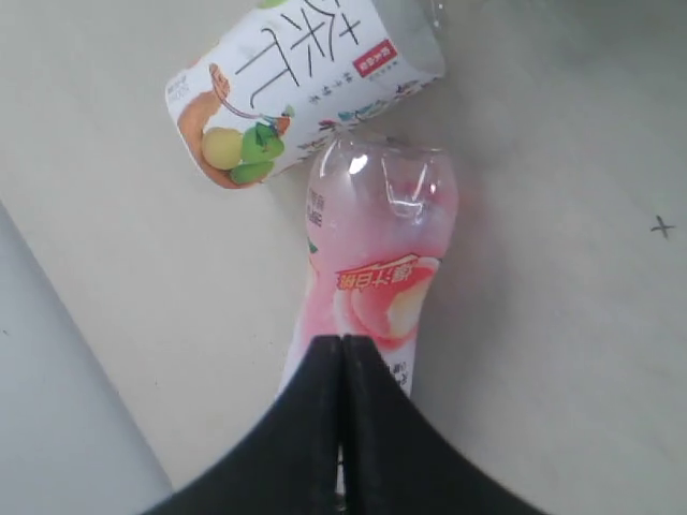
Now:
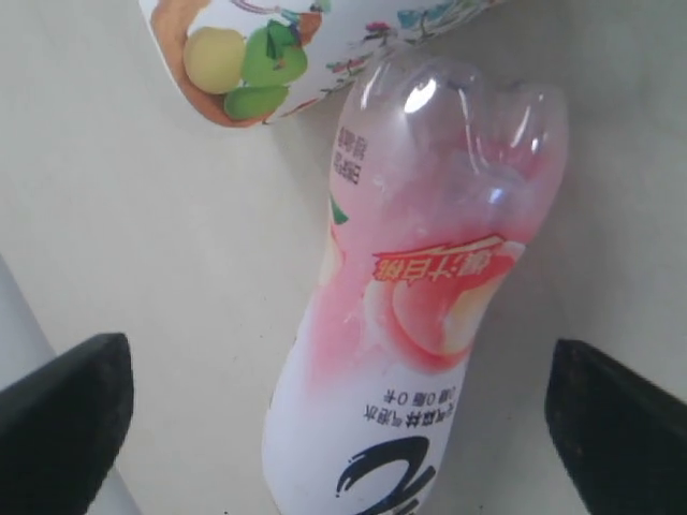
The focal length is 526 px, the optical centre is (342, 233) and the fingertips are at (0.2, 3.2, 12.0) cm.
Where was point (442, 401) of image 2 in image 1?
[396, 372]
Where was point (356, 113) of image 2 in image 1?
[318, 179]
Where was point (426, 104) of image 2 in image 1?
[363, 168]
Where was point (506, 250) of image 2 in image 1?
[422, 263]
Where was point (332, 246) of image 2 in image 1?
[310, 268]
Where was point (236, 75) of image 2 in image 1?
[237, 157]
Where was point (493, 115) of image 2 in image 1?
[402, 174]
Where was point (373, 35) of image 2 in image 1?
[324, 127]
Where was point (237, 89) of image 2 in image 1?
[239, 165]
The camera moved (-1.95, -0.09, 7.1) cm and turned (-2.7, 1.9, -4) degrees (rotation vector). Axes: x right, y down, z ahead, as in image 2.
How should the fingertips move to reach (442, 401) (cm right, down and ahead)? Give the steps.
Match in image 1: (396, 372)
Lens distortion: small
Without the rotation = (396, 372) rotated by (2.7, -1.9, 4) degrees = (369, 348)
Shift in x = 369 - 442 = -73 px
Pixels from centre = 369 - 342 = 27 px
Depth = (focal length · move right - pixels from centre · move ahead) / shift = (526 · (-1.95) - 27 · 7.1) / (-73) = (-1025.7 - 191.7) / (-73) = -1217.4 / (-73) = 16.7 cm
Right of the camera = (x - centre x) · depth / focal length = (442 - 342) · 16.7 / 526 = 3.2 cm
Down from the camera = (y - centre y) · depth / focal length = (401 - 233) · 16.7 / 526 = 5.3 cm
Offset = (right, down, depth) - fingertips = (3.2, 5.3, 16.7) - (0.2, 3.2, 12.0) = (3.0, 2.1, 4.7) cm
If I closed now, would that point be between the fingertips? no
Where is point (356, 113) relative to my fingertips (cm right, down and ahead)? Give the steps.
Match in image 1: (318, 179)
Lens distortion: small
Without the rotation = (318, 179) rotated by (2.7, -1.9, 4) degrees = (305, 152)
Shift in x = 305 - 356 = -51 px
Pixels from centre = 305 - 342 = -37 px
Depth = (focal length · move right - pixels from centre · move ahead) / shift = (526 · (-1.95) - (-37) · 7.1) / (-51) = (-1025.7 - (-262.7)) / (-51) = -763 / (-51) = 15.0 cm
Right of the camera = (x - centre x) · depth / focal length = (356 - 342) · 15.0 / 526 = 0.4 cm
Down from the camera = (y - centre y) · depth / focal length = (113 - 233) · 15.0 / 526 = -3.4 cm
Offset = (right, down, depth) - fingertips = (0.4, -3.4, 15.0) - (0.2, 3.2, 12.0) = (0.2, -6.6, 3.0) cm
If I closed now, would that point be between the fingertips? no
